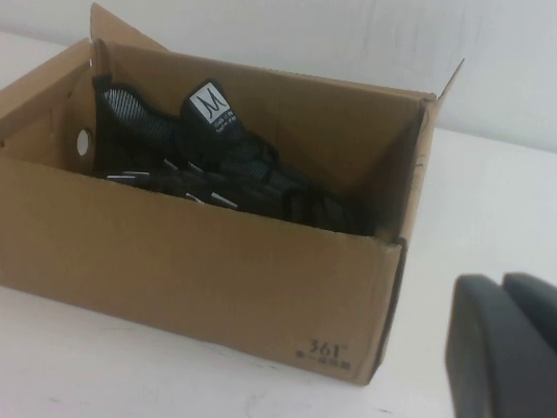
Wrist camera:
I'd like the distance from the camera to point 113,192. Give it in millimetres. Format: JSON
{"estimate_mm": 398}
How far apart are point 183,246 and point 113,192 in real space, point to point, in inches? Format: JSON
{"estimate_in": 2.2}
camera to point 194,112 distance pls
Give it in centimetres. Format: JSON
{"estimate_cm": 50.8}
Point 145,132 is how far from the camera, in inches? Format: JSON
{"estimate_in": 20.6}
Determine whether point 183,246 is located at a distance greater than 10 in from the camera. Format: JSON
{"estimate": true}
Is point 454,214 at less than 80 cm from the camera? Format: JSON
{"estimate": true}
